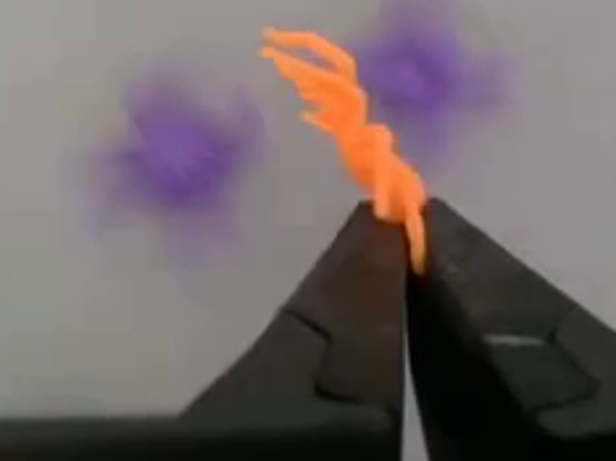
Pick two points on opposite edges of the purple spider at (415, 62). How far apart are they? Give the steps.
Real size ≈ 2.2 cm
Edge pixels: (379, 19), (459, 113)
Size in pixels = √((459 - 379)² + (113 - 19)²) = 123 px
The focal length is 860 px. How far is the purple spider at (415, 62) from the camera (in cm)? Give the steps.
Depth = focal length × real size / size in pixels = 860 × 2.2 / 123 = 15.4 cm
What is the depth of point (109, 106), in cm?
15.2
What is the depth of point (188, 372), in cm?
14.1
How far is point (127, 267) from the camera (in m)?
0.145
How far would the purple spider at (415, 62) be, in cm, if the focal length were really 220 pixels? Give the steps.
Depth = focal length × real size / size in pixels = 220 × 2.2 / 123 = 3.9 cm
